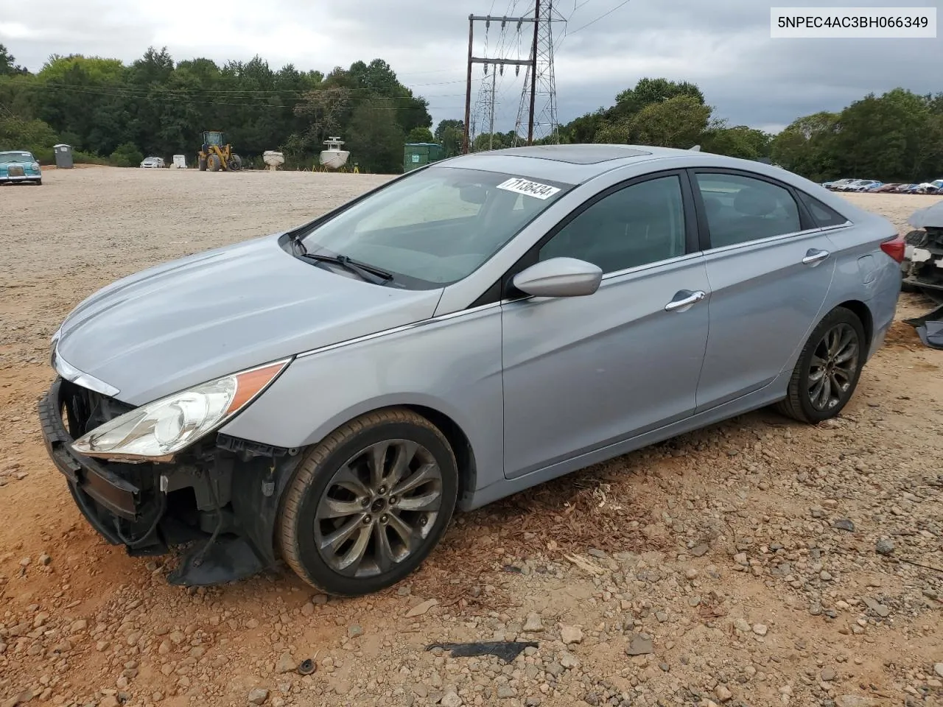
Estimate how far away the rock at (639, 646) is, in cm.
255.5
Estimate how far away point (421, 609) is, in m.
2.699
